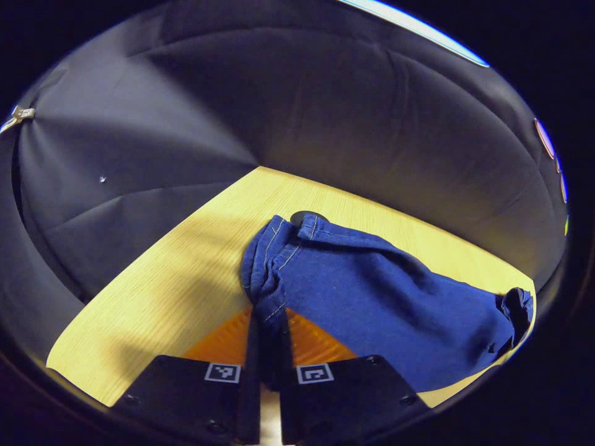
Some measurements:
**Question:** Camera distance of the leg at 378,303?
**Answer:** roughly 168 mm

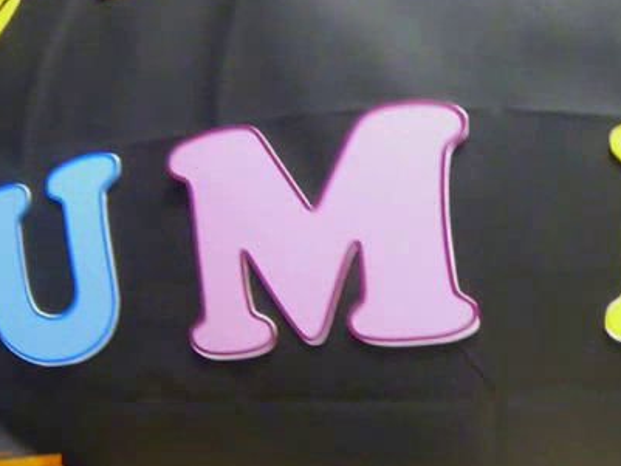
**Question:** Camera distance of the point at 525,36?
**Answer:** roughly 547 mm

